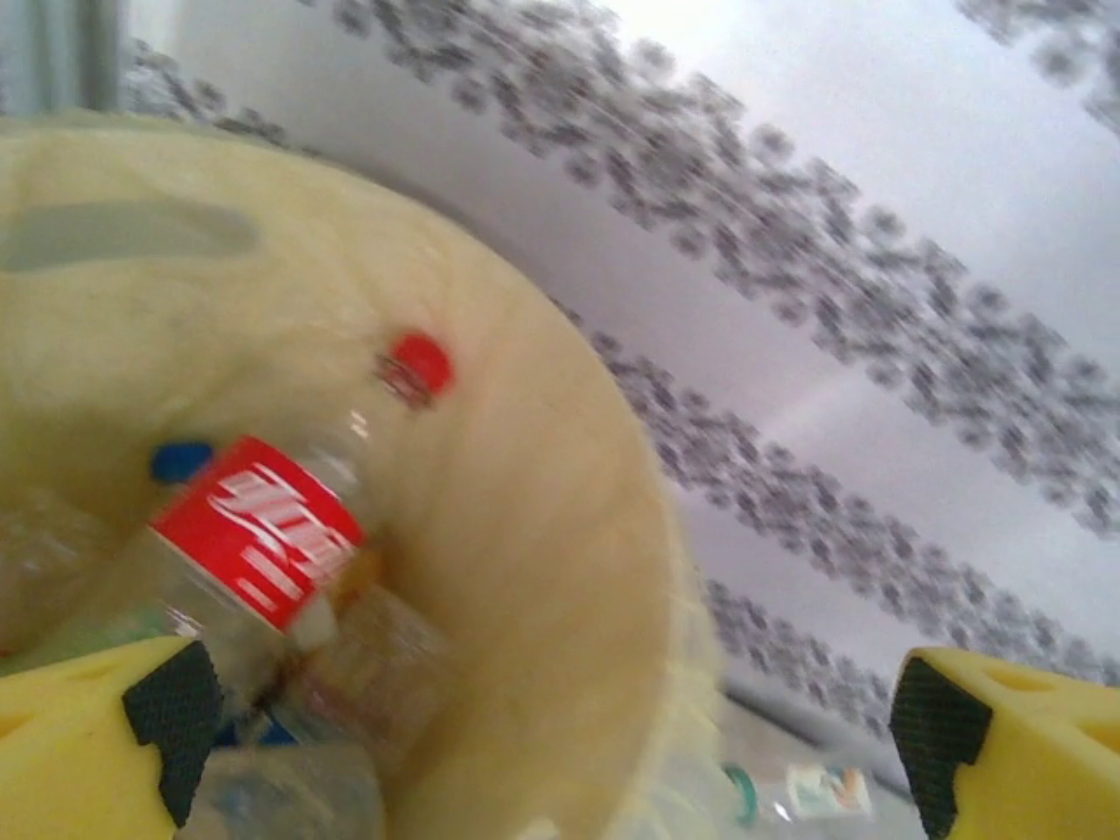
Please state where the bottle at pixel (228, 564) is relative to the camera as three numbers (x, y, z) in inches, using axes x right, y down, z forward. -> (-4.2, 1.8, 9.1)
Give three numbers, x, y, z, in inches: the position of the red label relative to the camera, with axes x right, y down, z forward. -> (-4.0, 1.3, 9.3)
